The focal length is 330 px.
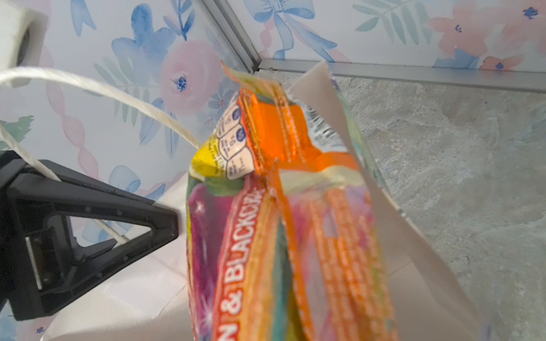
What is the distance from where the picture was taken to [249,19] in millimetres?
632

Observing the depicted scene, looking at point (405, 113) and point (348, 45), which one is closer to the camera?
point (405, 113)

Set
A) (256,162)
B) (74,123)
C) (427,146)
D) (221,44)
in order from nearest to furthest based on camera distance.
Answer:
(256,162) < (427,146) < (74,123) < (221,44)

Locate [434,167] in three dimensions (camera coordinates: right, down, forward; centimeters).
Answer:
(18.3, 0.0, 40.6)

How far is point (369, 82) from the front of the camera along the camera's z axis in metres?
0.516

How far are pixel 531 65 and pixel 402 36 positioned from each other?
0.479ft

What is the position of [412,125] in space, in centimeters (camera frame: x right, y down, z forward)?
(17.3, -5.1, 44.8)

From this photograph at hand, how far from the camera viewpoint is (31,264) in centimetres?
13.8

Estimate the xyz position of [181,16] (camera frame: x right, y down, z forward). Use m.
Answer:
(-0.167, -0.253, 0.593)

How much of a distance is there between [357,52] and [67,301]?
0.521m

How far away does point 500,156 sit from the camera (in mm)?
380

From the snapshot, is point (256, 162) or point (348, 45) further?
point (348, 45)

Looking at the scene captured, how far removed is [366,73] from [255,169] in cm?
50.0

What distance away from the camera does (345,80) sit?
0.541 meters

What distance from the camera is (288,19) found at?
0.579 metres

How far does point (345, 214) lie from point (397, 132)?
0.403 m

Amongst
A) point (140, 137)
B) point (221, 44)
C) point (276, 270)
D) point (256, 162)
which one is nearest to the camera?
point (276, 270)

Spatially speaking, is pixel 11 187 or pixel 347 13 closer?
pixel 11 187

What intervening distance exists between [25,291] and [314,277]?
0.488 ft

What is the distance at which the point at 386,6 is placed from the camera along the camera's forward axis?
464 mm

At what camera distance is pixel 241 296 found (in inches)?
2.59

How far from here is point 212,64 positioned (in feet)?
2.183

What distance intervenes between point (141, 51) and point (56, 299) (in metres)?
0.488
